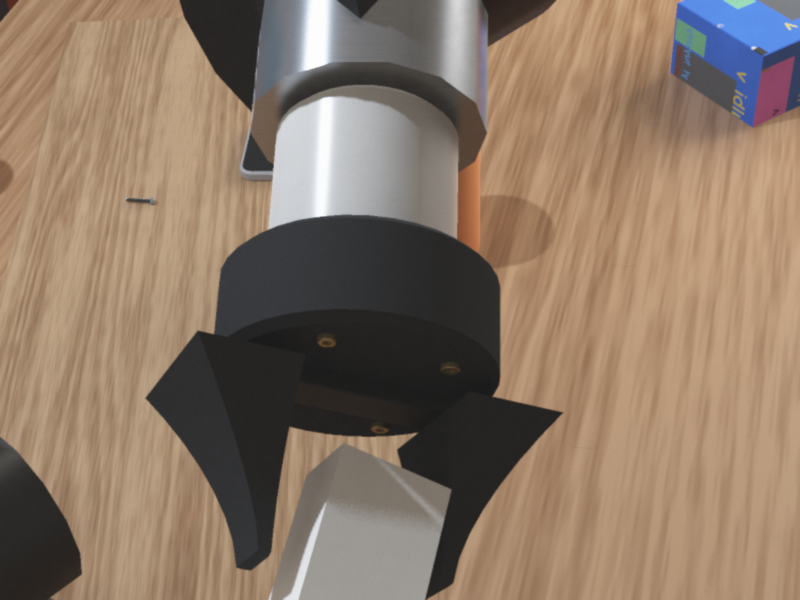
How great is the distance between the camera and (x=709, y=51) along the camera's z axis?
3.749ft

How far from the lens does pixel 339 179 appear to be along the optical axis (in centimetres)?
39.2

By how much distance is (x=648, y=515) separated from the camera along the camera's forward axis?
85.5 centimetres

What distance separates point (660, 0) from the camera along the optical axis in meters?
1.281

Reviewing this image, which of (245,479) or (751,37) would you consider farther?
(751,37)

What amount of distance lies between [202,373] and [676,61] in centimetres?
88.9

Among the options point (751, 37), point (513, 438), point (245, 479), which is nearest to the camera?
point (245, 479)

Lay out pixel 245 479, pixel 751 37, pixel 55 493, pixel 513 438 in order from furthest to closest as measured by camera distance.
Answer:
pixel 751 37 > pixel 55 493 > pixel 513 438 > pixel 245 479

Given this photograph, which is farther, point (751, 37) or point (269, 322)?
point (751, 37)

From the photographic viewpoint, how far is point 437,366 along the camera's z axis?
1.249 feet

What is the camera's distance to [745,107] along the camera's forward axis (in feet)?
3.716

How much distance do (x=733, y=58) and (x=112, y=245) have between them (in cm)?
48.2

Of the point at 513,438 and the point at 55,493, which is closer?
the point at 513,438

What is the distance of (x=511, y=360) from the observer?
95.4cm

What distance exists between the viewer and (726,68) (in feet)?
3.719

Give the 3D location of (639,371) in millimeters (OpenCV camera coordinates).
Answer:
(152, 45, 943)

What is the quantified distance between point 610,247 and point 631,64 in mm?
235

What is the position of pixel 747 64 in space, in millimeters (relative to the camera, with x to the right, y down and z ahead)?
(259, -176, 1111)

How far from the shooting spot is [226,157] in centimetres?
112.9

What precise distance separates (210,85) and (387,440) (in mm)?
422

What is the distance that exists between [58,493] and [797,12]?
657mm

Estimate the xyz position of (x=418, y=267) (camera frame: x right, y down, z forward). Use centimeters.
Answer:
(0.5, -0.8, 36.9)

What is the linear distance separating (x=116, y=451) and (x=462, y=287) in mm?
571
